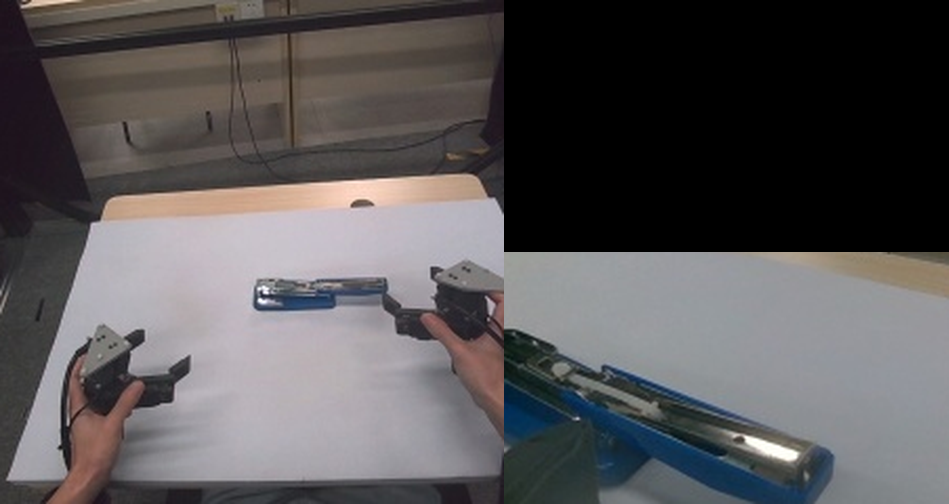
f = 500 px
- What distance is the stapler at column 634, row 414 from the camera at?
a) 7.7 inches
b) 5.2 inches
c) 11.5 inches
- a
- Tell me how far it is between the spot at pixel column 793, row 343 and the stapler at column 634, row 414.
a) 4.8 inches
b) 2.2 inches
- a
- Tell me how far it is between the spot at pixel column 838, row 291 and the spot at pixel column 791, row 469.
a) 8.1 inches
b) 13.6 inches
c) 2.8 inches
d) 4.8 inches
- a
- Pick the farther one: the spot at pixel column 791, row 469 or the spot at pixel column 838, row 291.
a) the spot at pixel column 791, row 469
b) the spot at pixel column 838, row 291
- b
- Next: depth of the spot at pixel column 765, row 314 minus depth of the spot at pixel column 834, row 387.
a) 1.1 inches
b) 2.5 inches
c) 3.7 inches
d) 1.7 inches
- b
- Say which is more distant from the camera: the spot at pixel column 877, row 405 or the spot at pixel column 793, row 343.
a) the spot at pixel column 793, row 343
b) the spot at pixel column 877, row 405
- a
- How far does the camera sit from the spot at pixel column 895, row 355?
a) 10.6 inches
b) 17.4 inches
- a
